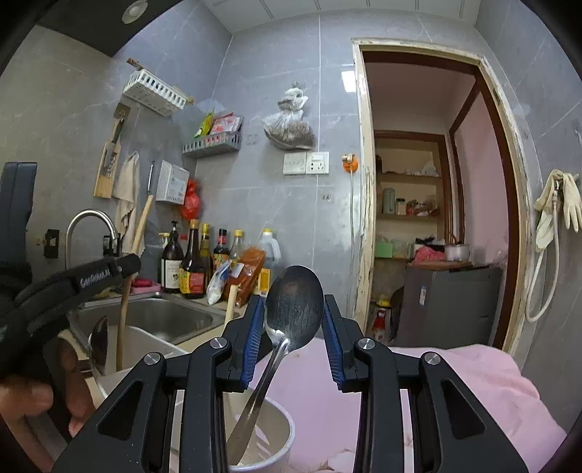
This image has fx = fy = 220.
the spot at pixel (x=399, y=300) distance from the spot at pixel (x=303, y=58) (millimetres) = 1638
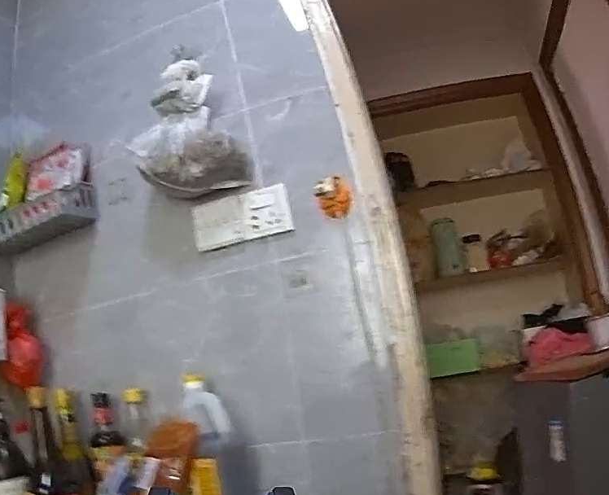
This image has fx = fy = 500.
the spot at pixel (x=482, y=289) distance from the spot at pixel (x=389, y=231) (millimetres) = 1363
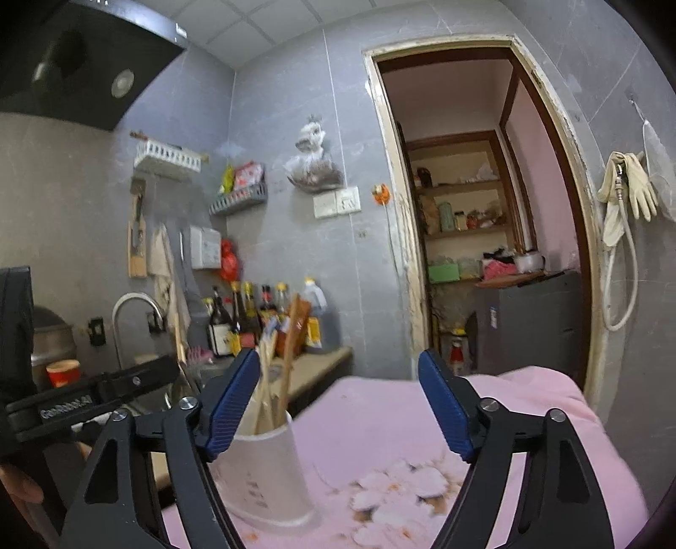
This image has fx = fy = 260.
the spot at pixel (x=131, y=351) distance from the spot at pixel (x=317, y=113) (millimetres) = 1112
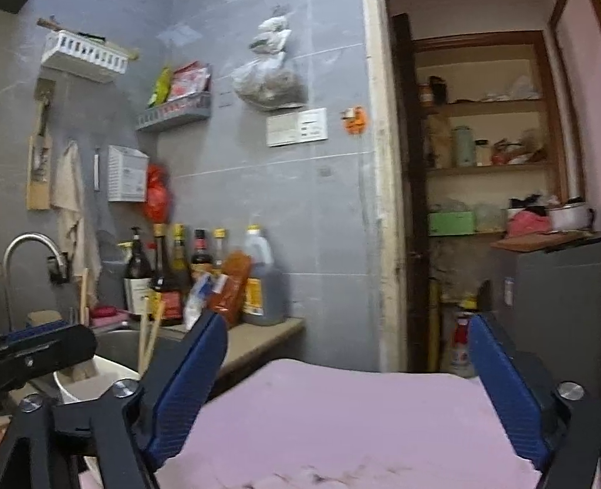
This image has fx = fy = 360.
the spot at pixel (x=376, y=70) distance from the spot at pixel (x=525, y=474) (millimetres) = 886
